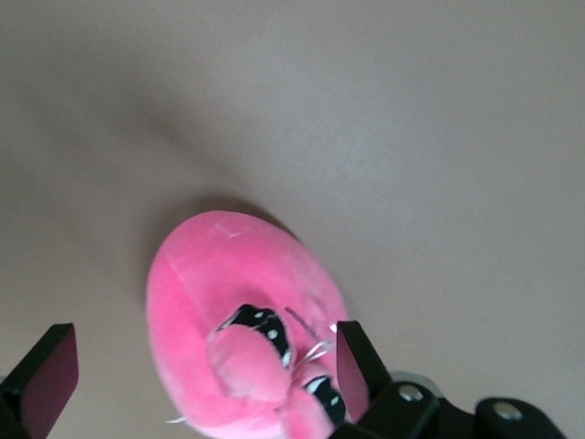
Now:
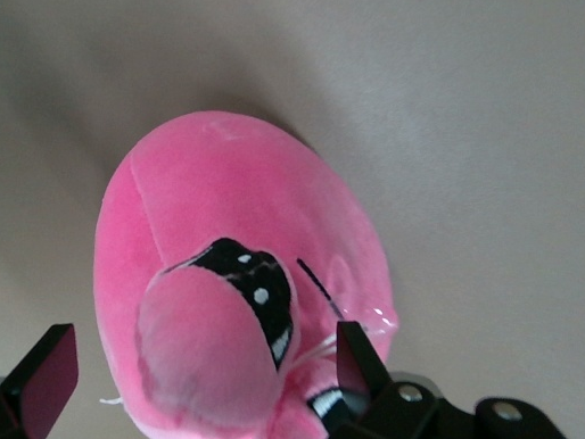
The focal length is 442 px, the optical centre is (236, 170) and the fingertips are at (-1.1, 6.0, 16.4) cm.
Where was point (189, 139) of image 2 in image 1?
[205, 239]
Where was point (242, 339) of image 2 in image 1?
[267, 358]
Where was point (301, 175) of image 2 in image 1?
[279, 253]
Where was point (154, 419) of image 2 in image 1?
[214, 420]
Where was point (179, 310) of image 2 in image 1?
[232, 349]
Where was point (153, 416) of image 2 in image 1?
[213, 419]
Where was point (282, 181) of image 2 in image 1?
[269, 259]
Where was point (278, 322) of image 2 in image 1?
[283, 346]
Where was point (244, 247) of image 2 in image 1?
[257, 308]
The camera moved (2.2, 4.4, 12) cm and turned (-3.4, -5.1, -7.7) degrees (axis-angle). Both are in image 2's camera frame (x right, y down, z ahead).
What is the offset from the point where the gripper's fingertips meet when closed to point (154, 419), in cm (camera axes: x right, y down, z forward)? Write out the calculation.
In image 1: (214, 420)
Lens distortion: small
With the camera's turn undone = (214, 420) rotated by (3.4, 5.1, 7.7) degrees = (223, 383)
Parallax in x = 223 - 154 = 69 px
Pixels from centre = 223 - 236 = -13 px
Depth = (focal length * move right - pixels from centre * move ahead) / parallax = (442 * 2.2 - (-13) * 12) / 69 = (972.4 - (-156)) / 69 = 1128.4 / 69 = 16.4 cm
Right of the camera ≈ -3.1 cm
Down from the camera ≈ 9.4 cm
From the fingertips = (right, down, depth) - fingertips = (-3.1, 9.4, 16.4) - (-1.1, 6.0, 16.4) = (-2.0, 3.4, 0.0) cm
If I closed now, would that point be between the fingertips? no
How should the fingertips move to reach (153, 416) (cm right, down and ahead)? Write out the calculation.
In image 1: (213, 419)
Lens distortion: small
With the camera's turn undone = (213, 419) rotated by (3.4, 5.1, 7.7) degrees = (222, 382)
Parallax in x = 222 - 153 = 69 px
Pixels from centre = 222 - 236 = -14 px
Depth = (focal length * move right - pixels from centre * move ahead) / parallax = (442 * 2.2 - (-14) * 12) / 69 = (972.4 - (-168)) / 69 = 1140.4 / 69 = 16.5 cm
Right of the camera = (x - centre x) * depth / focal length = (153 - 236) * 16.5 / 442 = -3.1 cm
Down from the camera = (y - centre y) * depth / focal length = (416 - 170) * 16.5 / 442 = 9.2 cm
From the fingertips = (right, down, depth) - fingertips = (-3.1, 9.2, 16.5) - (-1.1, 6.0, 16.4) = (-2.0, 3.2, 0.1) cm
If I closed now, would that point be between the fingertips? no
